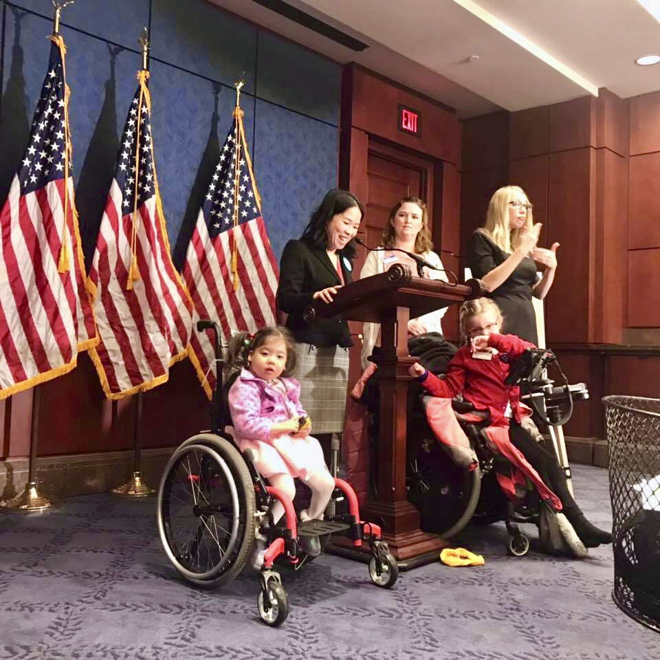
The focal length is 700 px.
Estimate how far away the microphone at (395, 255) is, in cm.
232.6
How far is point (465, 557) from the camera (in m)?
2.506
